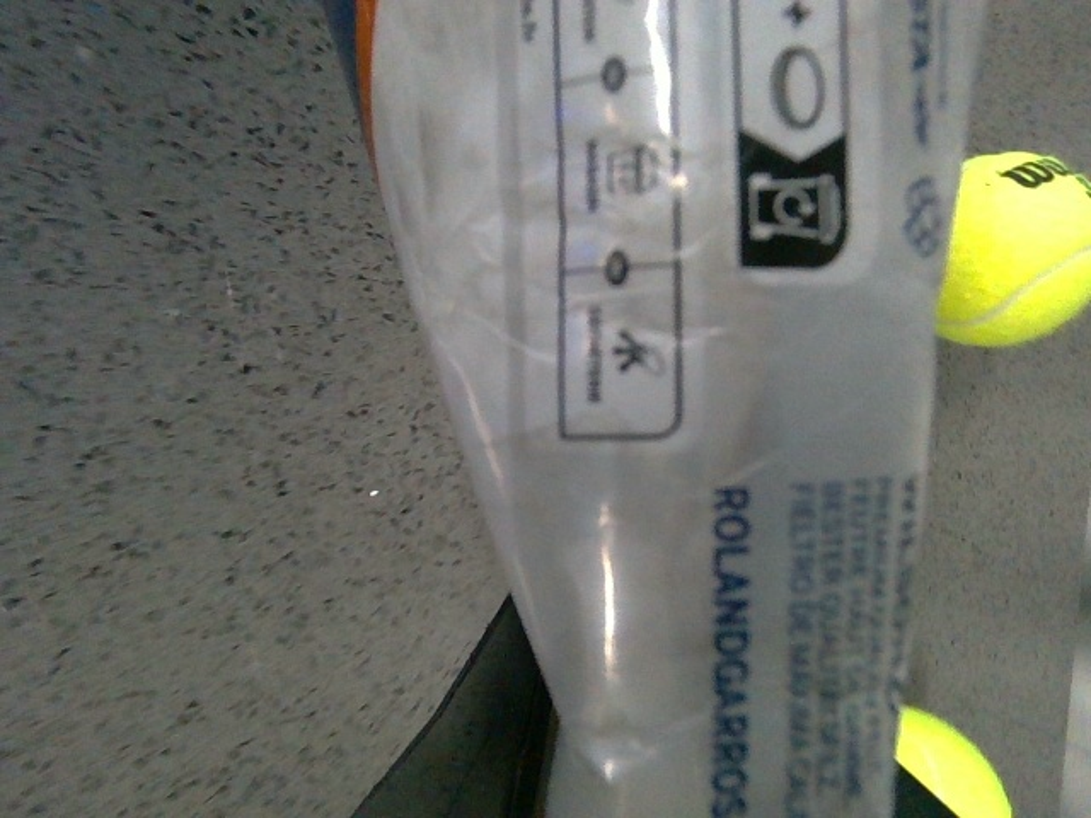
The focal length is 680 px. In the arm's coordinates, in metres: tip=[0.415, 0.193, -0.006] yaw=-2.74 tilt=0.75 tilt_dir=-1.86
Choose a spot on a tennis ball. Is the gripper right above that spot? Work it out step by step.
Tennis ball: pixel (1016, 282)
Going straight down, the gripper lands at: (391, 504)
Error right in the picture ≈ 0.192 m
Error up in the picture ≈ 0.073 m
Picture right, in the arm's axes = (cos(yaw), sin(yaw)) = (cos(-2.74), sin(-2.74)) = (-0.920, -0.391)
Picture up, in the arm's axes = (-sin(yaw), cos(yaw)) = (0.391, -0.920)
Move = error right * picture right + error up * picture up = 0.192 * (-0.920, -0.391) + 0.073 * (0.391, -0.920) = (-0.148, -0.142) m
Goal = tip + move = (0.415, 0.193) + (-0.148, -0.142) = (0.267, 0.051) m
Length of the move = sqrt((-0.148)^2 + (-0.142)^2) = 0.205 m
Lined up (within 0.02 m)? 0.205 >= 0.02, so no
